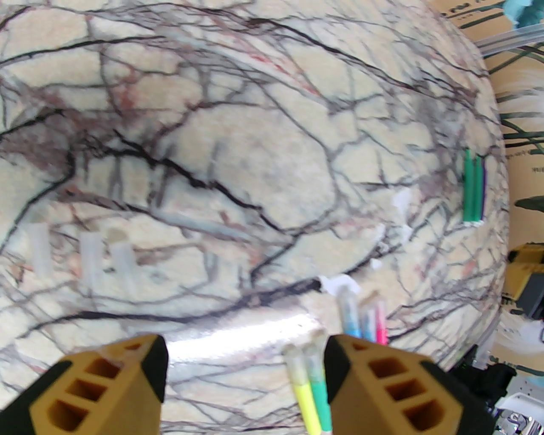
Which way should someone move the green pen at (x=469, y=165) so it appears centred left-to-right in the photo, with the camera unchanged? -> Left.
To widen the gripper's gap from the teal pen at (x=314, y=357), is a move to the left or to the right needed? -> Left.
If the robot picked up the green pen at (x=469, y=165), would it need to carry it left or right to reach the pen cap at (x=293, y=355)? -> Left.
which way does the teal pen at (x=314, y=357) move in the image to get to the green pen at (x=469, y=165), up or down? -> Up.
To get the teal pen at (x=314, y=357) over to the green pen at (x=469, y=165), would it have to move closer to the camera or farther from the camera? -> Farther.
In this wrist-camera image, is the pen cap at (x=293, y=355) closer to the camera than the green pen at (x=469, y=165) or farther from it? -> Closer.
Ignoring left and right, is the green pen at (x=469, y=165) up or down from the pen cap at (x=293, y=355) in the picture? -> Up.
